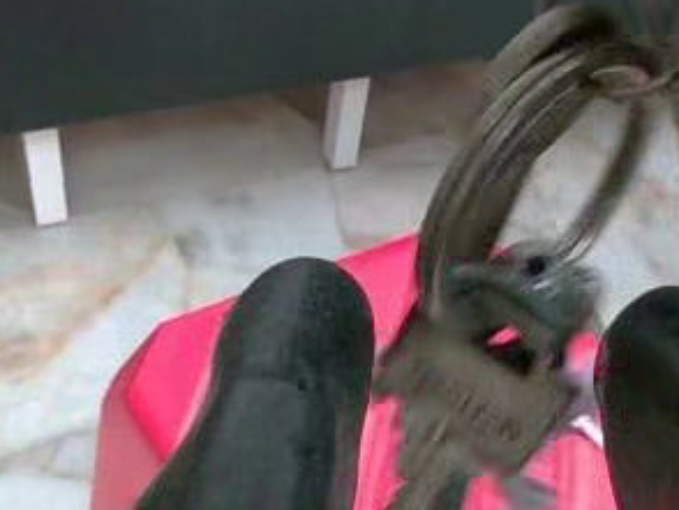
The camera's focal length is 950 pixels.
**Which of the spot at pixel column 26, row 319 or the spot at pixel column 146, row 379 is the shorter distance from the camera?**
The spot at pixel column 146, row 379

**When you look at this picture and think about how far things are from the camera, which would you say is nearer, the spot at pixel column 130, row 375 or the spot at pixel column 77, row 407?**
The spot at pixel column 130, row 375

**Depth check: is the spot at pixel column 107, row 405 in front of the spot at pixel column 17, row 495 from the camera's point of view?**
Yes

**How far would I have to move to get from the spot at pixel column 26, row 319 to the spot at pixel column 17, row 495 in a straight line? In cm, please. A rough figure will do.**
Approximately 23 centimeters

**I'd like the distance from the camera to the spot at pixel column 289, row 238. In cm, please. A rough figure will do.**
Approximately 126 centimeters

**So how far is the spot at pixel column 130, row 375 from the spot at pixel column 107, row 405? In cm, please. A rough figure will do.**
Approximately 3 centimeters

